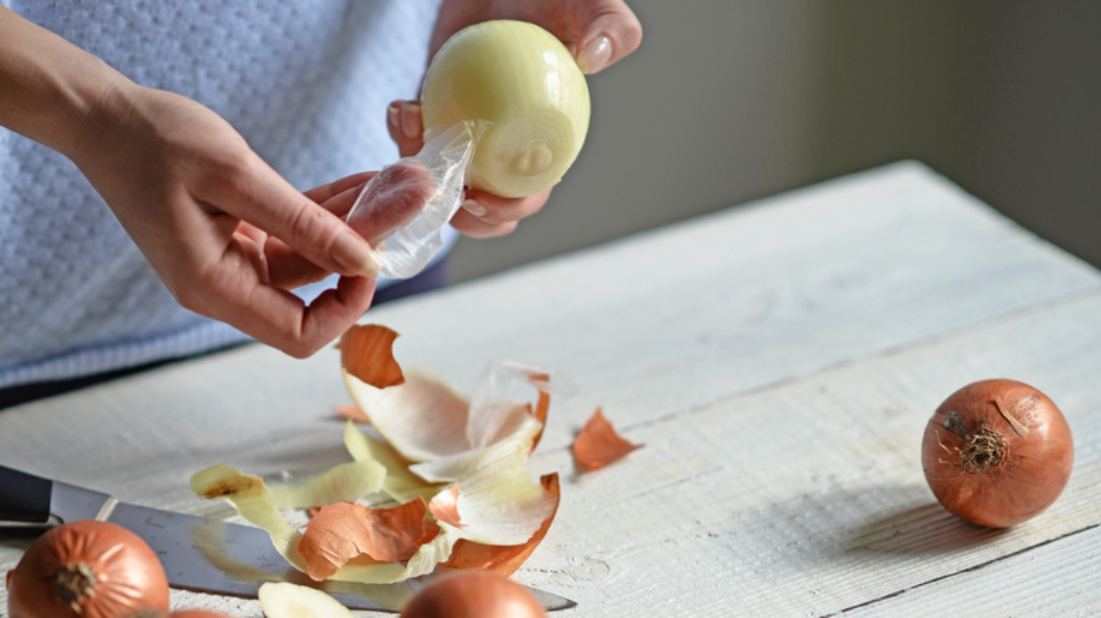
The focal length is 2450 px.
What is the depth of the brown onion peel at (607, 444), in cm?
131.5
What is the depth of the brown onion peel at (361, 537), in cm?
121.7
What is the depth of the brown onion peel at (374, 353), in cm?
128.8
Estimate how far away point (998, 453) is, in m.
1.22
